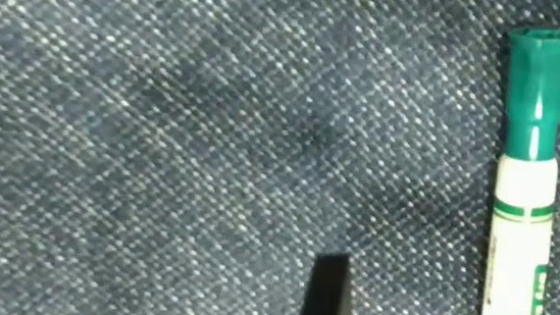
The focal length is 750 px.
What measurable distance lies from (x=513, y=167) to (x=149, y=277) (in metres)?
0.11

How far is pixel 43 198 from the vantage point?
0.729 feet

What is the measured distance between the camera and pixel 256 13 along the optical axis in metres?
0.20

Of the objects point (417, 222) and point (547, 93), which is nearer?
point (547, 93)

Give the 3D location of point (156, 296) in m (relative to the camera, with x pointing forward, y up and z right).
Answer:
(0.229, -0.041, -0.036)

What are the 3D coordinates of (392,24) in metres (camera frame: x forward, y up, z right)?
(0.194, 0.034, 0.029)

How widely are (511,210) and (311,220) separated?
0.187 ft

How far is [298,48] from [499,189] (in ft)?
0.22

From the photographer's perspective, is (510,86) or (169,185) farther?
(169,185)

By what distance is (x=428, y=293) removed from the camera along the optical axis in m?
0.22

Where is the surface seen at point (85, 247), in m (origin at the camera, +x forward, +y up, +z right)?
(0.226, -0.026, -0.055)

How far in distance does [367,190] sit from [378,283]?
1.20 inches

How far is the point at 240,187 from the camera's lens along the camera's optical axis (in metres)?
0.21

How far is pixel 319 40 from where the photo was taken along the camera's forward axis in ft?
0.65

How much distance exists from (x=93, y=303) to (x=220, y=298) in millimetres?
38

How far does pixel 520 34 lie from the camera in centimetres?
18.2

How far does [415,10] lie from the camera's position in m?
0.19

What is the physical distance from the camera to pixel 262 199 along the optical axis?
0.704 feet

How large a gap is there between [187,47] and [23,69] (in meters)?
0.04

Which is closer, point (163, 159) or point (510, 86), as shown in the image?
point (510, 86)

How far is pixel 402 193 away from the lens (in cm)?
20.9
